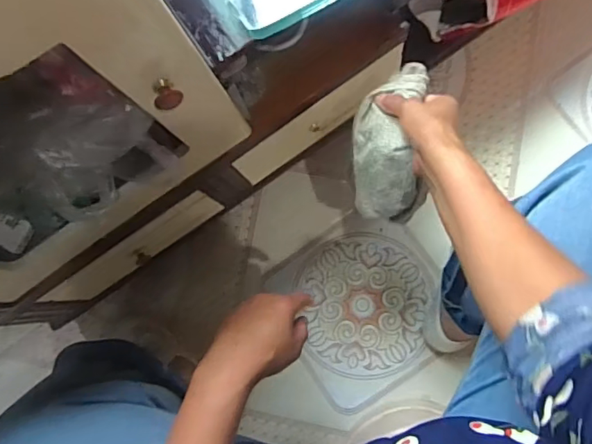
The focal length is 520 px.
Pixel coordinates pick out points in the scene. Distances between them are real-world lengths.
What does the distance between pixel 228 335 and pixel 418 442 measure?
0.699 feet

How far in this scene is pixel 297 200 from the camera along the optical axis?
0.91m

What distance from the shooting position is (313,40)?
652mm

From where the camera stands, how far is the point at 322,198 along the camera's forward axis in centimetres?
89.6

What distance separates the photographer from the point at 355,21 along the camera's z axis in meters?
0.64

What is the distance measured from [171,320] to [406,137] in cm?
55.1

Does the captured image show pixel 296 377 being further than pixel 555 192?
Yes

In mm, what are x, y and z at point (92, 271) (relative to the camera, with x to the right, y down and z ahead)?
(-296, 72, 756)

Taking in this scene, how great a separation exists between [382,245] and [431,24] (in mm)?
357

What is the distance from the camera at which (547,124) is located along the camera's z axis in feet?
2.86

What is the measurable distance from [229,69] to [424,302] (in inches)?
19.23

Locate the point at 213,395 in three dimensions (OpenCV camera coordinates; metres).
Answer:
(-0.069, 0.145, 0.433)

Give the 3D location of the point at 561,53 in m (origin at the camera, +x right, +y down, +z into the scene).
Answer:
(0.451, -0.287, 0.879)

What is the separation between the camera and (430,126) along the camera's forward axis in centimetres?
51.4

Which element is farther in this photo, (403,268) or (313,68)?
(403,268)

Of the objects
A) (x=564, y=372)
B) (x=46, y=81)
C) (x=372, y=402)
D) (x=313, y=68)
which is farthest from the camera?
(x=372, y=402)

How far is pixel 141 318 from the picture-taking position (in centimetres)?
88.3

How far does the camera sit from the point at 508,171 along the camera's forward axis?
0.87 metres

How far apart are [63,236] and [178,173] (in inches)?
5.74

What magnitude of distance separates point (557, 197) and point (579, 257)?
0.06 metres

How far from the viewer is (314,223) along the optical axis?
89.7cm

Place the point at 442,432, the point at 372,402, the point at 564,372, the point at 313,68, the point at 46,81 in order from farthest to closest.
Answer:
the point at 372,402
the point at 313,68
the point at 46,81
the point at 564,372
the point at 442,432

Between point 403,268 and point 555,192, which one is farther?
point 403,268
